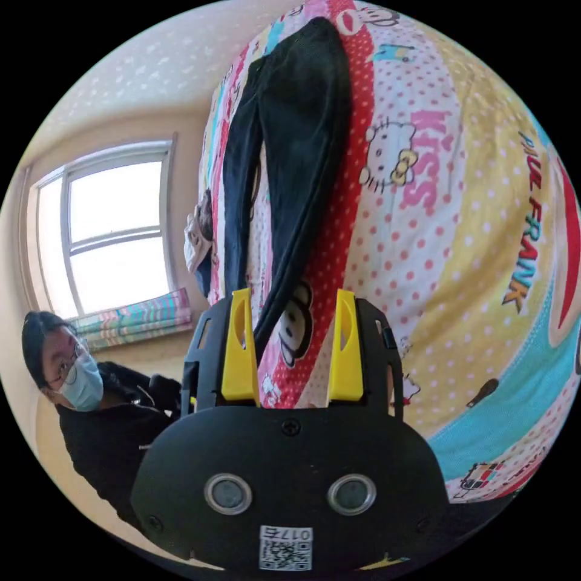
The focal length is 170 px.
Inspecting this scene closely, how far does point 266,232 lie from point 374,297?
0.279 meters

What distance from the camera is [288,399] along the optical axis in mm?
398

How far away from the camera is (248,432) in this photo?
42 millimetres

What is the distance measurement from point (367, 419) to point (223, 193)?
28.28 inches

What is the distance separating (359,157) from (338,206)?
68 millimetres

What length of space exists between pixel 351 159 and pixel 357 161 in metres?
0.010

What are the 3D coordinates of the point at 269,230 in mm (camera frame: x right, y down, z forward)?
(-48, -144, 353)

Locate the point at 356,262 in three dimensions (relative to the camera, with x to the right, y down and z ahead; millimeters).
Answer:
(79, -41, 190)

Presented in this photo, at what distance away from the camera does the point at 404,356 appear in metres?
0.155

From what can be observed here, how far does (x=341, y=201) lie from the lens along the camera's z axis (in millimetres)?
188

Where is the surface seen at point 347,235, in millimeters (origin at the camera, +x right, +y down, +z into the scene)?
(69, -75, 194)

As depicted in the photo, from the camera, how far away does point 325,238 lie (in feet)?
0.728

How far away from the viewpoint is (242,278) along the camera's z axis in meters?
0.515

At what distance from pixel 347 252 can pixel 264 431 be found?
0.199 metres

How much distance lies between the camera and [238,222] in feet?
1.422

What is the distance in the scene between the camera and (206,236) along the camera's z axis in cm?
81.7

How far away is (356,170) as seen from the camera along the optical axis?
0.520ft

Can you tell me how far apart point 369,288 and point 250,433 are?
0.181 meters
